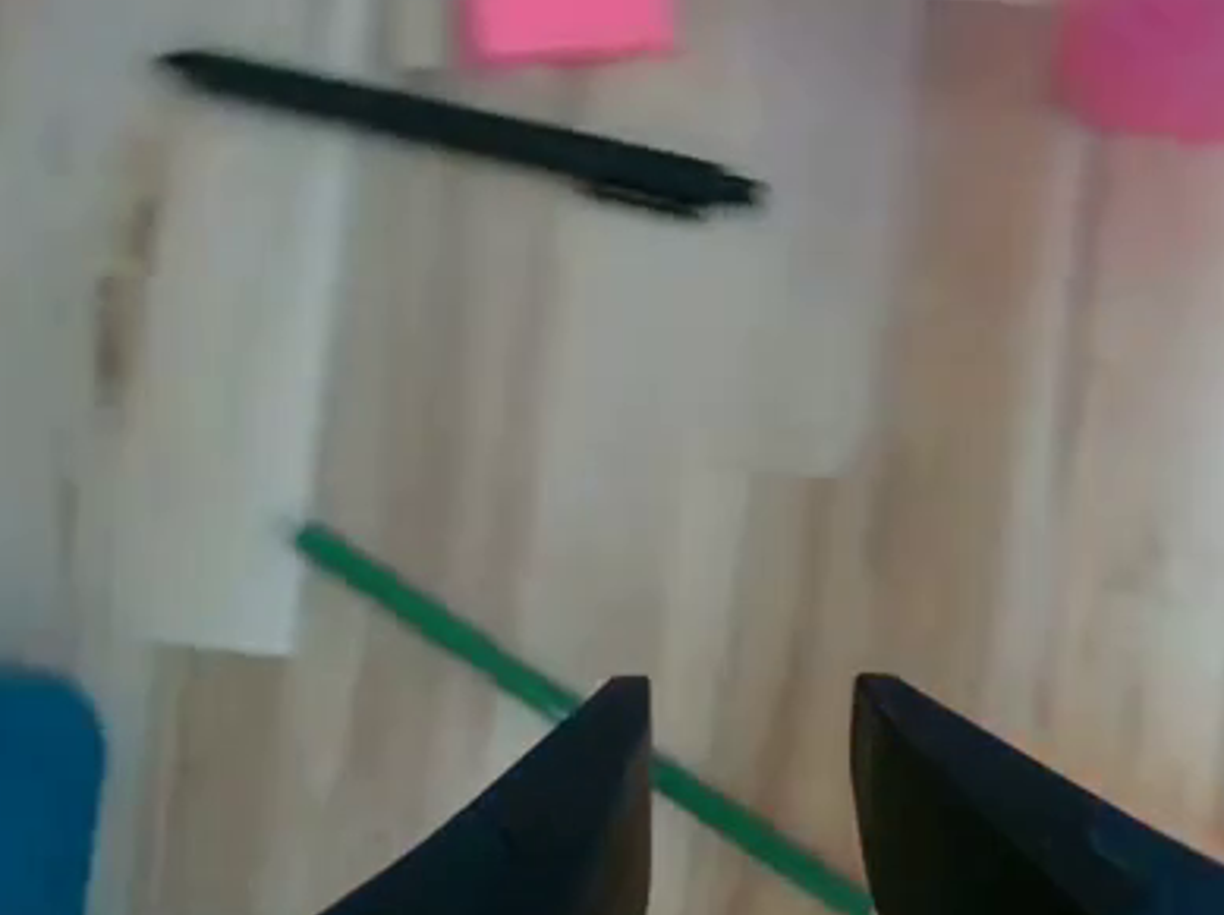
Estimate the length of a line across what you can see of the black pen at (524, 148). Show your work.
Actual size ≈ 14.7 cm
Edges: (160, 63), (758, 203)
Apparent size = √((758 − 160)² + (203 − 63)²) = 614 px
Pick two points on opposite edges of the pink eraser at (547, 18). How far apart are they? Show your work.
Actual size ≈ 4.9 cm
Edges: (470, 18), (674, 18)
Apparent size = 674 − 470 = 204 px
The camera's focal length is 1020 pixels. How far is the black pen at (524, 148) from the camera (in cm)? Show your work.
Distance = focal length × actual size / apparent size = 1020 × 14.7 / 614 = 24.4 cm
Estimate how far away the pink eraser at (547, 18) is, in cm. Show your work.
Distance = focal length × actual size / apparent size = 1020 × 4.9 / 204 = 24.5 cm
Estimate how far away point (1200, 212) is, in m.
0.244
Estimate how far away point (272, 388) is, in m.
0.243
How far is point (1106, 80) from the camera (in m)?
0.244
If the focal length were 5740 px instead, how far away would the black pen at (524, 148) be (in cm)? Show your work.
Distance = focal length × actual size / apparent size = 5740 × 14.7 / 614 = 137.4 cm
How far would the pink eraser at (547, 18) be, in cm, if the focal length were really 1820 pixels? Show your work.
Distance = focal length × actual size / apparent size = 1820 × 4.9 / 204 = 43.7 cm
